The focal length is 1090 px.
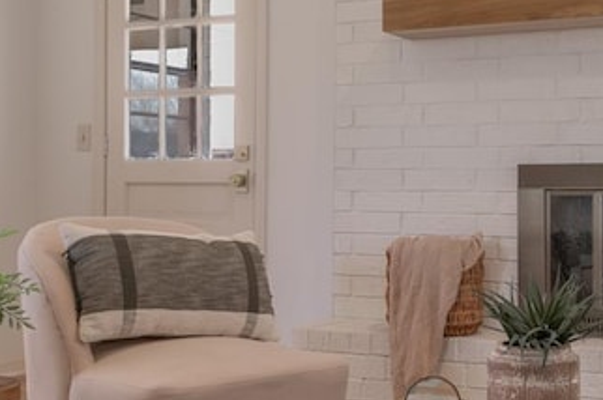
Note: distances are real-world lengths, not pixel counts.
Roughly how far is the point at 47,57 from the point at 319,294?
179 centimetres

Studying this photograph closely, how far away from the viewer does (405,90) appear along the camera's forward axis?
410 cm

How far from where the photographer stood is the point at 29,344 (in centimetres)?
251

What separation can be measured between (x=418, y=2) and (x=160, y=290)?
5.46ft

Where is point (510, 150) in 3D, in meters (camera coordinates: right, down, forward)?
(0.75, -0.18, 3.89)

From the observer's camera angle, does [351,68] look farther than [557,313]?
Yes

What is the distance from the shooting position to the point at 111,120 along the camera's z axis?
4.89m

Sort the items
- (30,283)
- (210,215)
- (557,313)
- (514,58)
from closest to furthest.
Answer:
1. (557,313)
2. (30,283)
3. (514,58)
4. (210,215)

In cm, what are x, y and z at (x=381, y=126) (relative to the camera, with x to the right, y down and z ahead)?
(31, -28, 415)

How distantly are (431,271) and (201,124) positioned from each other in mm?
1399

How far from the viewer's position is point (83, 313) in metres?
2.51

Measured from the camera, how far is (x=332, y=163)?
4.29 meters

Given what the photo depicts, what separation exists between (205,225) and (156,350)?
2.08 m

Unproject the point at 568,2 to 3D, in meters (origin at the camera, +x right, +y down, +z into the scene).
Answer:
(0.88, -0.65, 3.53)

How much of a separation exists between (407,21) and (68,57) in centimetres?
187

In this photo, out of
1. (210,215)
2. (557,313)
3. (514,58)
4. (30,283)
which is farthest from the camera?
(210,215)

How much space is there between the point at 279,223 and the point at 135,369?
207 centimetres

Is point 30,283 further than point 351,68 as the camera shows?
No

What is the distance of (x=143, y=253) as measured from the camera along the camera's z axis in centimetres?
267

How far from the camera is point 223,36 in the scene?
4.61m

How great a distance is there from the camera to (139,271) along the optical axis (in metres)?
2.62

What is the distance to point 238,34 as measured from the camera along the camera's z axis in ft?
14.9

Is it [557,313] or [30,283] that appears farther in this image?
[30,283]
